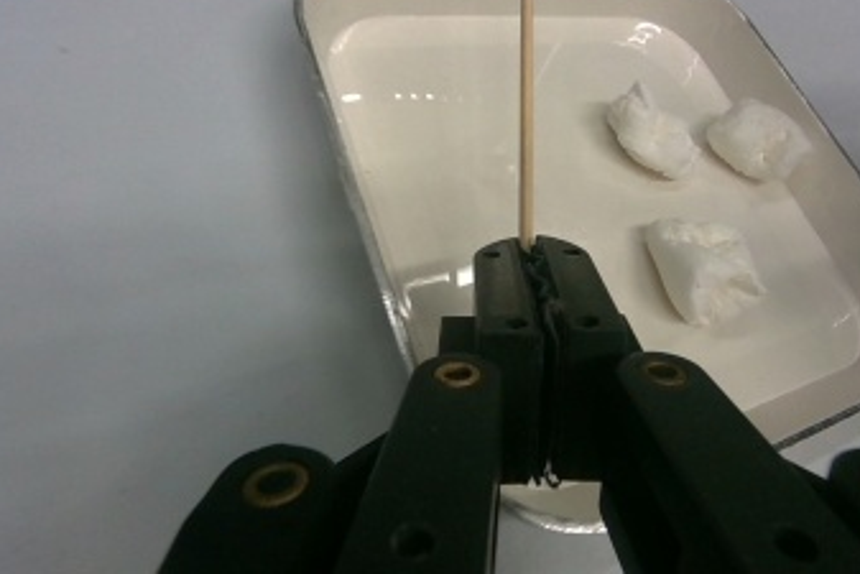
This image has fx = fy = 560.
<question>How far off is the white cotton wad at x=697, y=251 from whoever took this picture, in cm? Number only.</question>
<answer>14.0</answer>
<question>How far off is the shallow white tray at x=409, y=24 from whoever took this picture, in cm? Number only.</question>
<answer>16.4</answer>
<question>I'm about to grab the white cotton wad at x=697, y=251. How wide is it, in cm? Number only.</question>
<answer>2.3</answer>
